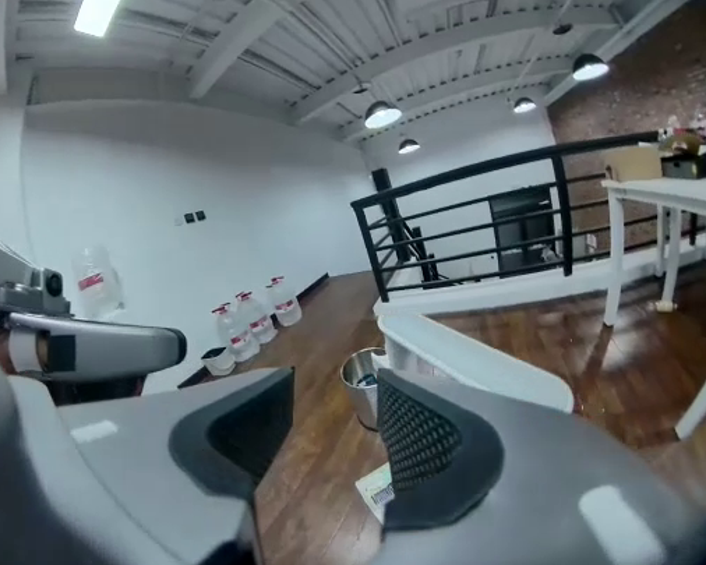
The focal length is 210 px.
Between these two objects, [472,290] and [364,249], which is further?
[364,249]

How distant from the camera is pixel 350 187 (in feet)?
15.078

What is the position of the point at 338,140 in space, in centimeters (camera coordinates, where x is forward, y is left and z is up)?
(429.6, 29.3, 332.3)

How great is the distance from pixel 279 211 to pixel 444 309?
7.467 feet

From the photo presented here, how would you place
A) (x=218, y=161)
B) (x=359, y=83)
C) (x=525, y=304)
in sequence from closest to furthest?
1. (x=525, y=304)
2. (x=218, y=161)
3. (x=359, y=83)

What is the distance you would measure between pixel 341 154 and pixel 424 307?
4233mm

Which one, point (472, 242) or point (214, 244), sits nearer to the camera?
point (214, 244)

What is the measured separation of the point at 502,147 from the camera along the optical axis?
14.429 feet

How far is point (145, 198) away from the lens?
46.86 inches

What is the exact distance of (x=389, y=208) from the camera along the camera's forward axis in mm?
2341

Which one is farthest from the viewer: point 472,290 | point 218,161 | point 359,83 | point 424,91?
point 424,91

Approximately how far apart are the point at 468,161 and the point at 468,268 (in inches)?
115.78

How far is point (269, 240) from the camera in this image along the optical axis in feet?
7.993

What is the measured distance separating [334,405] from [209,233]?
1.862 m

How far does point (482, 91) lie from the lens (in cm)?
373.3

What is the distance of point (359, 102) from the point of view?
3385 millimetres

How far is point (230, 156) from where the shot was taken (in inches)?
75.89

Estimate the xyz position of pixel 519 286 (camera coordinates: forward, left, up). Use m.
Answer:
(1.310, -1.182, -0.049)

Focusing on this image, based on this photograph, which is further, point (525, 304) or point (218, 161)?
point (218, 161)

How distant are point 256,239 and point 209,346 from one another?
50.14 inches

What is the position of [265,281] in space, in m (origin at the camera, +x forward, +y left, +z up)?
(2.357, 1.025, 0.007)

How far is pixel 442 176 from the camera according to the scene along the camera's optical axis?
49.19 inches

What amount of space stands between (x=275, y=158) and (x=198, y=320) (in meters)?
2.327
